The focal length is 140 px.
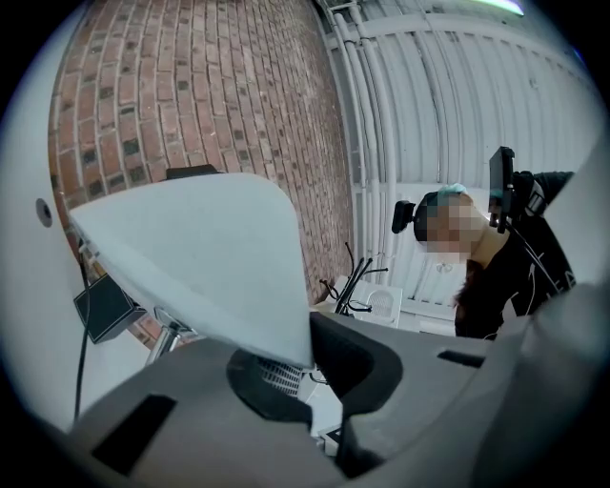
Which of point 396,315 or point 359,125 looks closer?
point 396,315

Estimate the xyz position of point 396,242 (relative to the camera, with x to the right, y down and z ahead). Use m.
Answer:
(1.257, 0.007, 1.813)

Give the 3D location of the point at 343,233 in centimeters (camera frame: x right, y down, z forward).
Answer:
(37.2, -8.1, 141.3)

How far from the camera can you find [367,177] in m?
1.321

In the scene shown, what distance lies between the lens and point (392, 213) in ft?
4.389

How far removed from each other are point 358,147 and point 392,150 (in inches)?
12.43

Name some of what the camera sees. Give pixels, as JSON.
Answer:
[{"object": "white shade", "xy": [206, 253]}, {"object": "person", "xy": [515, 277]}]

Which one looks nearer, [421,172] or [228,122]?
[228,122]

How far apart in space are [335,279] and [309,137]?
1217 millimetres

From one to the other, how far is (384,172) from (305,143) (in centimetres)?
115.4

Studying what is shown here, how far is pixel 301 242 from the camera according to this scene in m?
0.838

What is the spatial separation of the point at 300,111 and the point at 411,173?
140.9 centimetres

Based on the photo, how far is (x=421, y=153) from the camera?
3.886ft

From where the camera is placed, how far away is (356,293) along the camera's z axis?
1086mm

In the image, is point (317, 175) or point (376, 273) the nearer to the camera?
point (317, 175)

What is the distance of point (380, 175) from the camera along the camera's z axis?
4.888 ft

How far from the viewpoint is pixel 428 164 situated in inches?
47.12

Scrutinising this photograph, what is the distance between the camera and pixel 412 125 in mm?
1084
